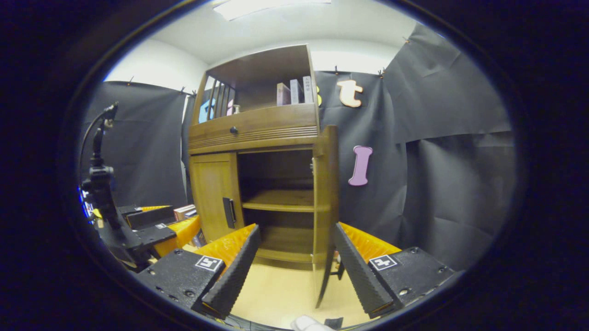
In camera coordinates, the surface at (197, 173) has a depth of 53.2 centimeters.
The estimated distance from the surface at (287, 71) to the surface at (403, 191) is 117.7 centimeters.
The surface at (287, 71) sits 66.8 centimeters from the camera.
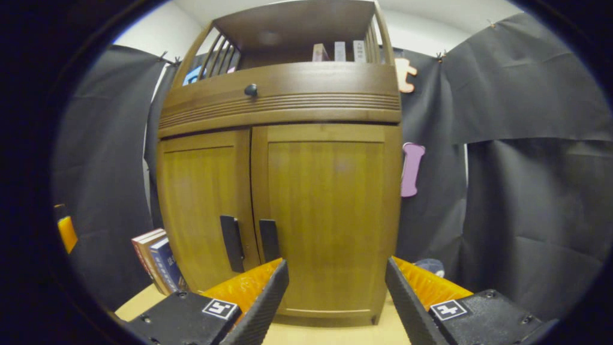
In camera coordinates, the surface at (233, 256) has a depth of 33.3 centimeters.
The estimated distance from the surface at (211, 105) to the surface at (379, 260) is 51.8 centimeters.
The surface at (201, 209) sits 37.5 centimeters from the camera.
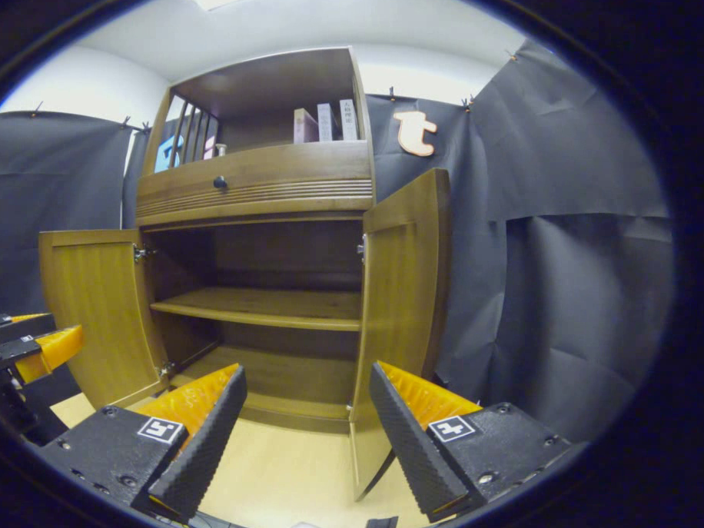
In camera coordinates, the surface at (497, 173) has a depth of 84.8 centimeters.
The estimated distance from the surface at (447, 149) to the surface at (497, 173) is 26.1 centimeters.
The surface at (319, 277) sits 78.1 centimeters from the camera.
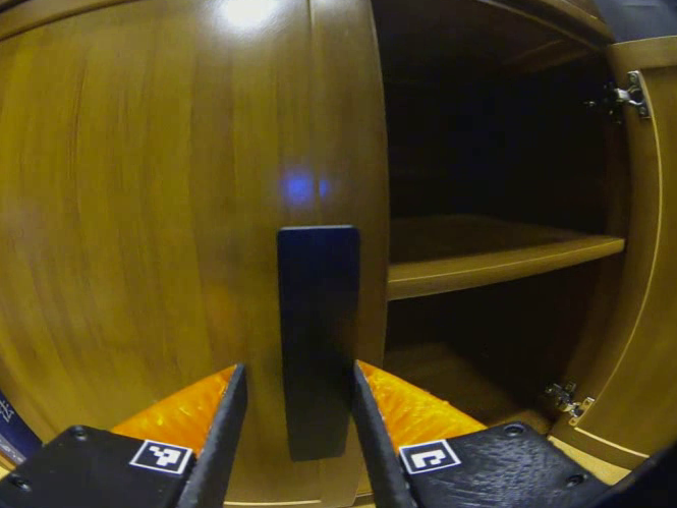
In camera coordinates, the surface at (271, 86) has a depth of 12.1 centimeters.
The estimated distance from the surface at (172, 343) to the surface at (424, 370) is 45.8 centimeters.
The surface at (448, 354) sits 53.7 centimeters from the camera.
